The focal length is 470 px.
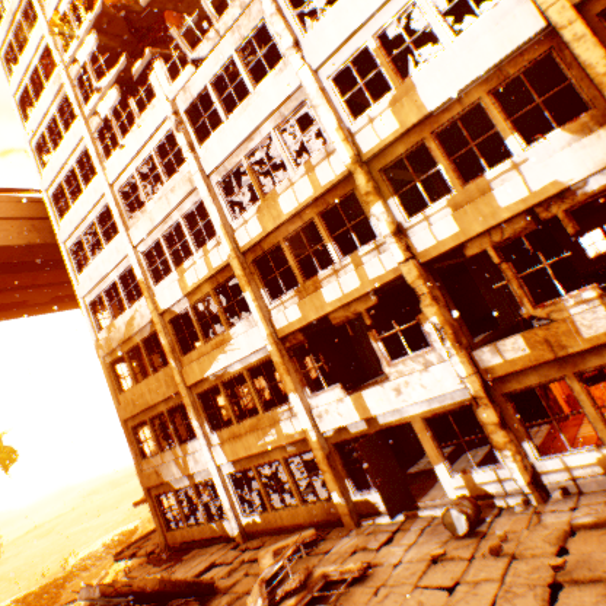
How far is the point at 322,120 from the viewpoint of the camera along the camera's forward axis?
12.4 meters

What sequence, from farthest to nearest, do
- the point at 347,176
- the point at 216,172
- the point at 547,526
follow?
the point at 216,172 > the point at 347,176 > the point at 547,526

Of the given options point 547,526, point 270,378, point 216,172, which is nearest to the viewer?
point 547,526

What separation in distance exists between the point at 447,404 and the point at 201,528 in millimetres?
11469

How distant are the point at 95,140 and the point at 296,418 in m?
14.4

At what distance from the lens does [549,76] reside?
43.3ft

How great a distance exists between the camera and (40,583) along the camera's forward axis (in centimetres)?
2422

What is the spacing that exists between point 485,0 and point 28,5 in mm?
21114

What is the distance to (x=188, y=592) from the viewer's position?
12.4 metres

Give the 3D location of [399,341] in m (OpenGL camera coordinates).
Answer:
(3.86, -1.52, -20.24)

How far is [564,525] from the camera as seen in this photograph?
383 inches

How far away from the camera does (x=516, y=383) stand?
11.1m

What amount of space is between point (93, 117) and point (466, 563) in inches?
786

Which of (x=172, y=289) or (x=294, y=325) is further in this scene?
(x=172, y=289)

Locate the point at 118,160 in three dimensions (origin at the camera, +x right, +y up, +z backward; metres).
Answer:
(-7.61, 5.85, -17.95)

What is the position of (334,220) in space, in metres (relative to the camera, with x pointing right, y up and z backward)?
(1.04, 3.07, -17.24)

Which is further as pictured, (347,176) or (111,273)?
(111,273)

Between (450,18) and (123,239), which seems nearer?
(450,18)

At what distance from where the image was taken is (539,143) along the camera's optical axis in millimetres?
10128

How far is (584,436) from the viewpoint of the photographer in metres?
12.9

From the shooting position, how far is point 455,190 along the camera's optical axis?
36.7 feet

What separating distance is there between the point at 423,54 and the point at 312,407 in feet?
38.1

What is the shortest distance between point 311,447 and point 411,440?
5032 mm
